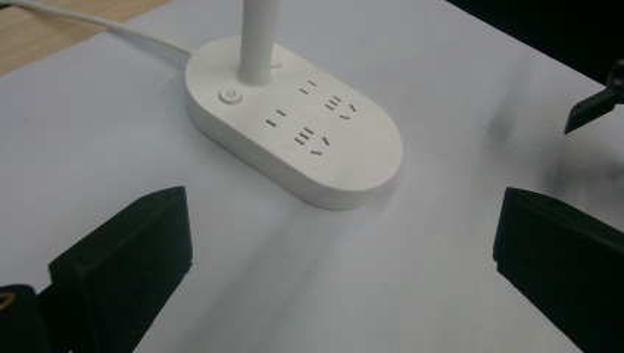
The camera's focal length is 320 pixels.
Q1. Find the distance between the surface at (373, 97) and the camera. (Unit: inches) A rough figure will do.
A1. 12 inches.

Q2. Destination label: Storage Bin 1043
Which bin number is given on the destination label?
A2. 1043

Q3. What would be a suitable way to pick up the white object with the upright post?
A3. Grip the post gently and lift slowly, minding the cord.

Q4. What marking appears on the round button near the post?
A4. A power symbol.

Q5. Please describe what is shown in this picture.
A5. A white, rounded base with power sockets, a button and an upright post rests on a pale surface, with dark gripper fingers visible at the edges of the view.

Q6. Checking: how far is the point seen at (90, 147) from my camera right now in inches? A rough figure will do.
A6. 9 inches.

